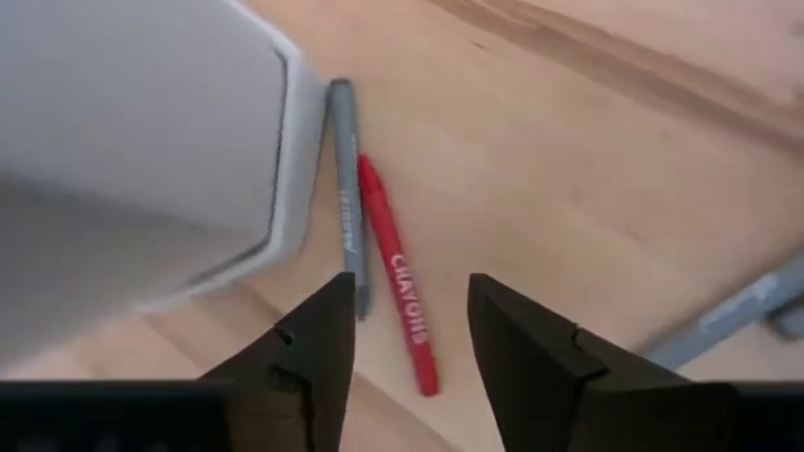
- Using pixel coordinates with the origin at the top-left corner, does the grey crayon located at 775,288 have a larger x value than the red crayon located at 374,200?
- yes
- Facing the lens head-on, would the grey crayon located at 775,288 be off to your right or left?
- left
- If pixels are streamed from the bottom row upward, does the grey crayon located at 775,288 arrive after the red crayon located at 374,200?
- no
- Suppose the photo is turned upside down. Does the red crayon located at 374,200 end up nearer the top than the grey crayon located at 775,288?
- no
